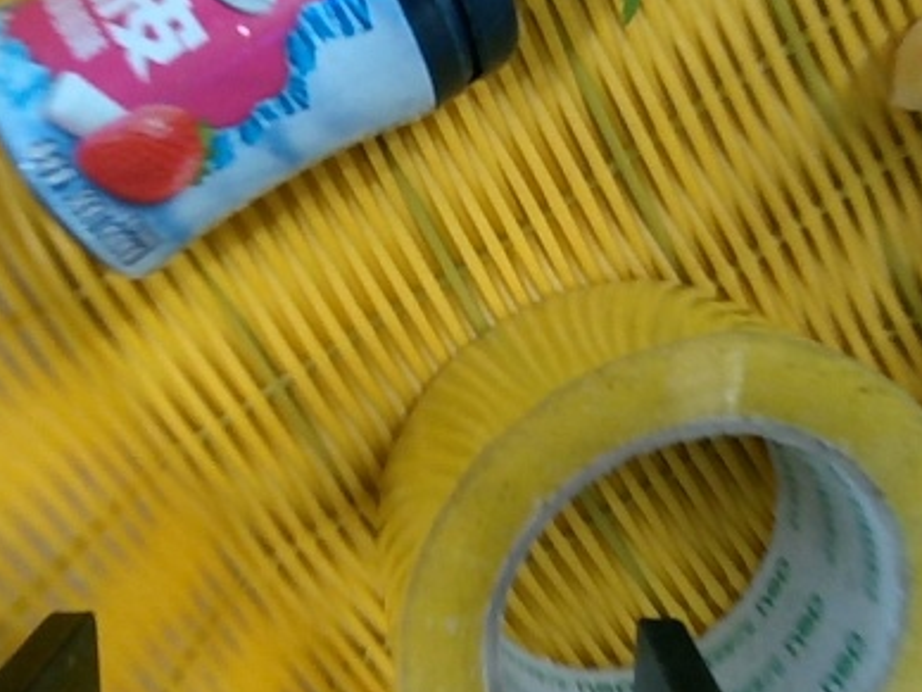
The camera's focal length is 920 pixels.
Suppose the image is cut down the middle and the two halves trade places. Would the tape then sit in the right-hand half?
No
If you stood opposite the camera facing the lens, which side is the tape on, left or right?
Left
